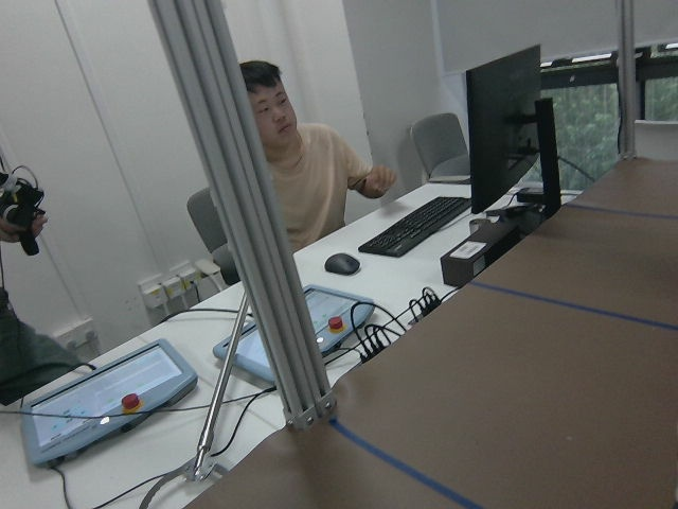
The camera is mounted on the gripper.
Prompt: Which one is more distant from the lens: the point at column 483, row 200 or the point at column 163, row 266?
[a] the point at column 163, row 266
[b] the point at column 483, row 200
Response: a

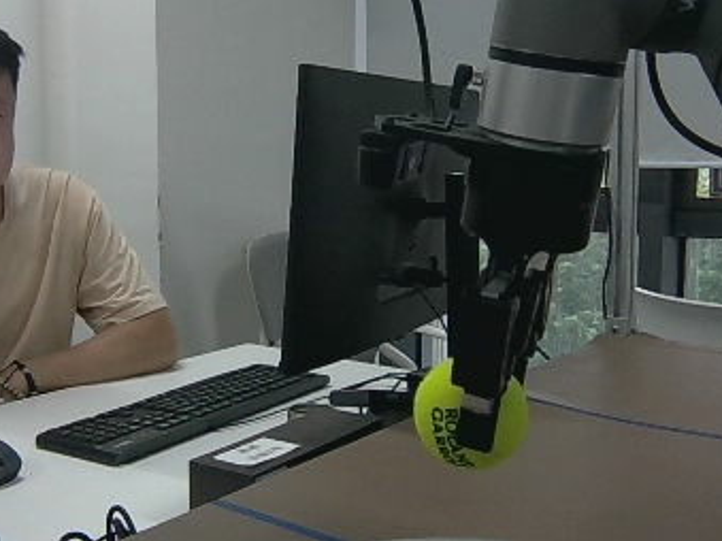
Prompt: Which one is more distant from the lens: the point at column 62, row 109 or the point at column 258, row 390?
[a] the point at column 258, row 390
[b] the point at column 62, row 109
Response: b

